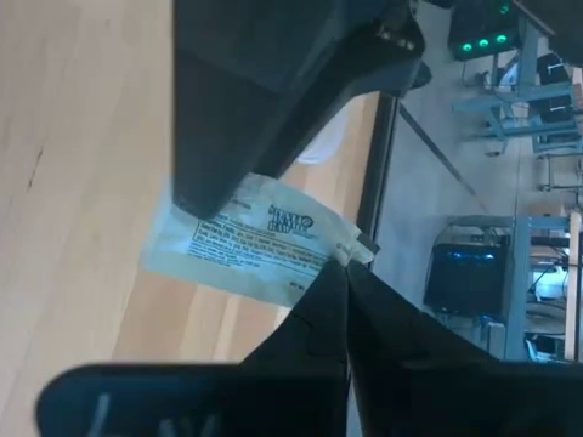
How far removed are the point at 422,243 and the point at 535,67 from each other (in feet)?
6.055

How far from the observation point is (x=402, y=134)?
2639 mm

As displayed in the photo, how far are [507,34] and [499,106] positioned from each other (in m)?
0.710

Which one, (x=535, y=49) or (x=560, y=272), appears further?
(x=535, y=49)

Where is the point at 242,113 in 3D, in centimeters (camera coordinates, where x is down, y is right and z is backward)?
(-2.5, -1.2, -9.4)

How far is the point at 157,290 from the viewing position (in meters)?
0.261

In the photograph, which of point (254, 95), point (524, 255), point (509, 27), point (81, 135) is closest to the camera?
point (254, 95)

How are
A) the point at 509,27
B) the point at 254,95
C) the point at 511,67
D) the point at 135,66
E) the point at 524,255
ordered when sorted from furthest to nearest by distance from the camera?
the point at 511,67 → the point at 509,27 → the point at 524,255 → the point at 135,66 → the point at 254,95

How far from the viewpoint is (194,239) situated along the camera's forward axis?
0.362 feet

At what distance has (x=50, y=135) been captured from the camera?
8.32 inches

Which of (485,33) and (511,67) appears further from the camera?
(511,67)

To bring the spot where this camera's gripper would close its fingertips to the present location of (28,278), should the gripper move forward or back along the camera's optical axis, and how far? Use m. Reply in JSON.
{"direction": "forward", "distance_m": 0.096}

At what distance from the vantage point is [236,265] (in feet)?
0.367

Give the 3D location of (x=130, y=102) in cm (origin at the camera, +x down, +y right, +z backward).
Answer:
(-7.2, -10.0, -24.5)

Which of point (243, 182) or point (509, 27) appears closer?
point (243, 182)

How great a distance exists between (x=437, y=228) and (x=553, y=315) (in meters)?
1.010

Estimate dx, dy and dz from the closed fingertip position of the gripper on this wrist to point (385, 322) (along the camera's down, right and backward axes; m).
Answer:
(0.000, 0.005, 0.040)

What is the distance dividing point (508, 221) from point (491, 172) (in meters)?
0.983

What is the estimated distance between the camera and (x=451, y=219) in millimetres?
3361

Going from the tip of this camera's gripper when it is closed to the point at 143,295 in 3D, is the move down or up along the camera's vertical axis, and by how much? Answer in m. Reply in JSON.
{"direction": "down", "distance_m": 0.032}

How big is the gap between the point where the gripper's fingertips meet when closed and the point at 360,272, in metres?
0.016

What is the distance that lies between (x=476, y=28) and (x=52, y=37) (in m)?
3.749

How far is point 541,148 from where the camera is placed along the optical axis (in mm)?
3986

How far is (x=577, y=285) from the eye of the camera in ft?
9.177

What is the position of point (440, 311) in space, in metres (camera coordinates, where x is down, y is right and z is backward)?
(0.693, 1.109, -2.929)

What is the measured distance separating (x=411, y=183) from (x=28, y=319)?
2737mm

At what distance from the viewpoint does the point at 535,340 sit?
279.5 centimetres
